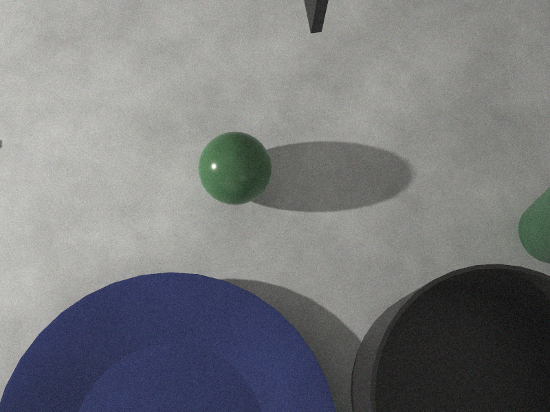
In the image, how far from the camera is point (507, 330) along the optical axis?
49.6 cm

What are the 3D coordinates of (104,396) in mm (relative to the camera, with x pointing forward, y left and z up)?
(472, 126, -141)

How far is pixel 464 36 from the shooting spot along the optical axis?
1.843ft

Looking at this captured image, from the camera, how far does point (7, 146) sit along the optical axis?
52.0cm

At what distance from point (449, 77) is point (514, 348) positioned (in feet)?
0.758

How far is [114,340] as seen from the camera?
478 mm

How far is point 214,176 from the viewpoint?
470mm

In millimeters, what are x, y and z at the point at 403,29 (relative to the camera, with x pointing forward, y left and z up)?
(561, -113, 156)

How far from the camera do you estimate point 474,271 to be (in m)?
0.421

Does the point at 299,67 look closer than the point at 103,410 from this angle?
No

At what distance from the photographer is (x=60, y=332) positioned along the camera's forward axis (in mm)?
468

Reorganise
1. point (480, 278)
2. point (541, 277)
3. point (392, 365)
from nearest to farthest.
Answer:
point (541, 277) → point (480, 278) → point (392, 365)

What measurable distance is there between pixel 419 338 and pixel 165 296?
197 millimetres

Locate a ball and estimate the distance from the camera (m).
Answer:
(234, 168), 0.465 m

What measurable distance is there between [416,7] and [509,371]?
1.042 feet

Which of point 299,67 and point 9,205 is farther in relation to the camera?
point 299,67

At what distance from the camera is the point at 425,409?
47.9 cm

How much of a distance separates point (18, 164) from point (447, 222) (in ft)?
1.155
